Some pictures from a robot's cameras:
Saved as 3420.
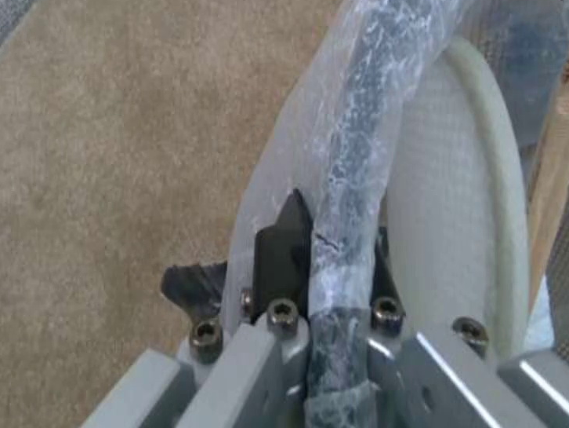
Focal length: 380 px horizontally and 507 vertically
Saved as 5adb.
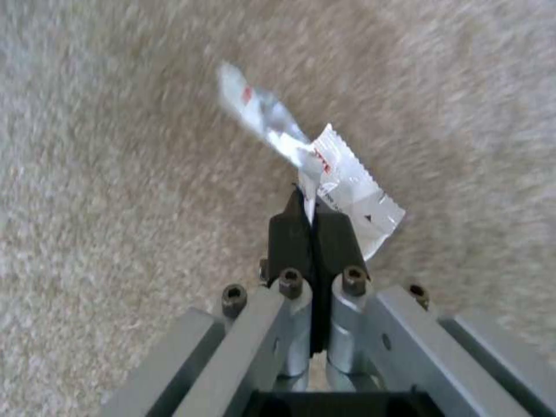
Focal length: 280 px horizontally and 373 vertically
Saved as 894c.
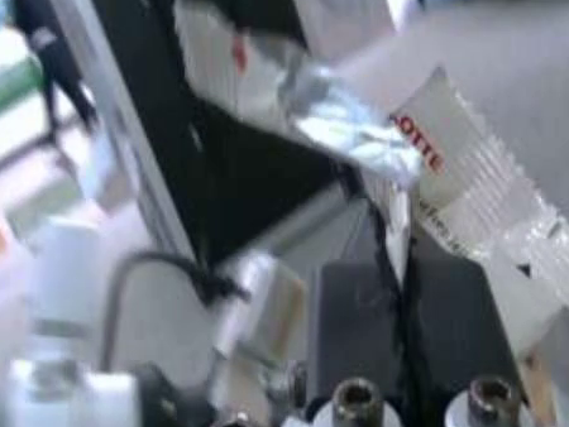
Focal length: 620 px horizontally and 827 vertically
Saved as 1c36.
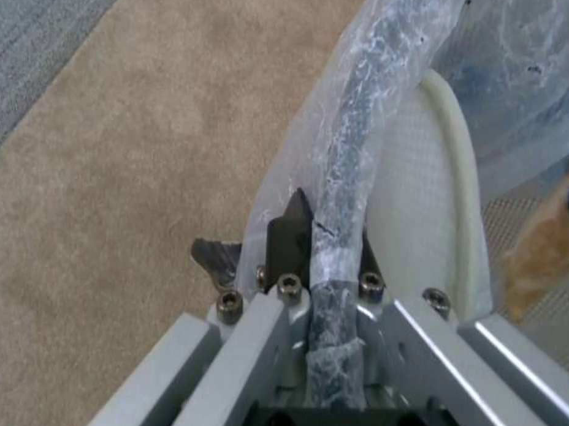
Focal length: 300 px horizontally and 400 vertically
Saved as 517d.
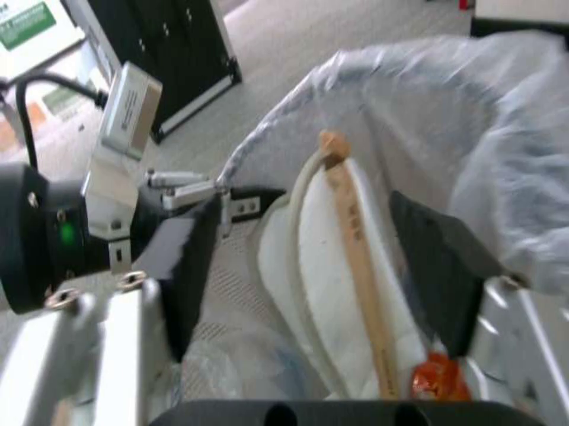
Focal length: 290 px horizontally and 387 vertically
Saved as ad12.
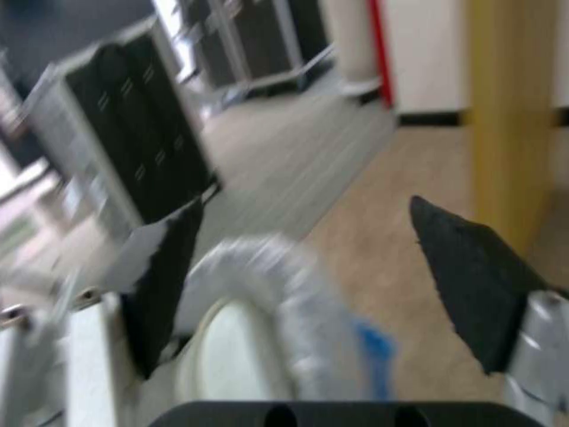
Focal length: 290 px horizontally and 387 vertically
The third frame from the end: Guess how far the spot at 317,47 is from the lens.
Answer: ~658 mm
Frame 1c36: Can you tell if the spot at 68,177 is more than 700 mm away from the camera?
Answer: no
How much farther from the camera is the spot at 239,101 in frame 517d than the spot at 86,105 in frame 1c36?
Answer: 787 mm
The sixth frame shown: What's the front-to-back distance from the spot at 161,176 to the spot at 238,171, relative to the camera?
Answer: ~322 mm
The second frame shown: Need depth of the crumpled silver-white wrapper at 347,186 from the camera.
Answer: ~143 mm
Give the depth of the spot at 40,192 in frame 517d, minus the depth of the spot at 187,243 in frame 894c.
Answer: -1295 mm
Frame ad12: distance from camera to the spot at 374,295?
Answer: ~724 mm
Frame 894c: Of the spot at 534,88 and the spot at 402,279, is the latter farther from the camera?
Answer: no
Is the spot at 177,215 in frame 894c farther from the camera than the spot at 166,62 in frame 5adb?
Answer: yes
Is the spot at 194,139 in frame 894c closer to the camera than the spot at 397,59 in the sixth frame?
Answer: no
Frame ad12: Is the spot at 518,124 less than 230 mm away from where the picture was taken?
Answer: no
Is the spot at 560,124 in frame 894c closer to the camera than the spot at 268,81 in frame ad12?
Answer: yes
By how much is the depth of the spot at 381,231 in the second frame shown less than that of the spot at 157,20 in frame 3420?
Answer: 402 mm
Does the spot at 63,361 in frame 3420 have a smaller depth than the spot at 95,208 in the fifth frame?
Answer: no
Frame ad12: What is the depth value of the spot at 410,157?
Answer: ~1055 mm
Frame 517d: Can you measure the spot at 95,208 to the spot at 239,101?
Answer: ~1178 mm
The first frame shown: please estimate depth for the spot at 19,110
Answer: ~438 mm
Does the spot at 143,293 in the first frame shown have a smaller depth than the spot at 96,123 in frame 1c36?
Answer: yes
